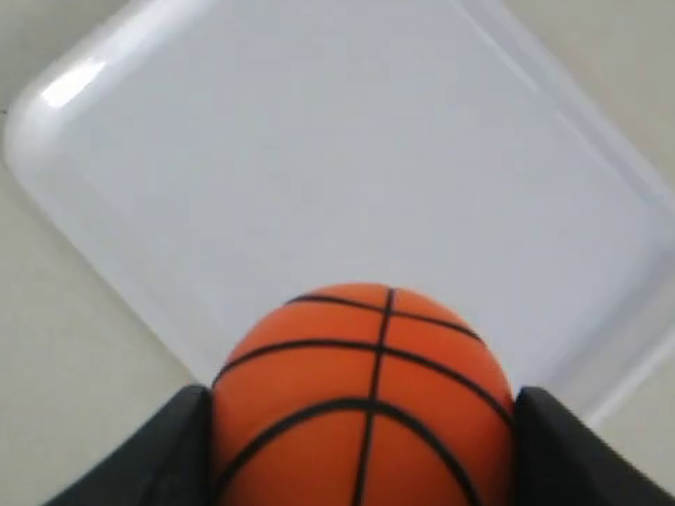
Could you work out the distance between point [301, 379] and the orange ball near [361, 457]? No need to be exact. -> 16 millimetres
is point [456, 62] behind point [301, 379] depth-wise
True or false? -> true
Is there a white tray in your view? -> Yes, a white tray is in view.
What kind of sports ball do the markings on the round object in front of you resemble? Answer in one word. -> Basketball
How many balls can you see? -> You can see one ball.
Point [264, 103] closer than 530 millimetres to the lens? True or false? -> true
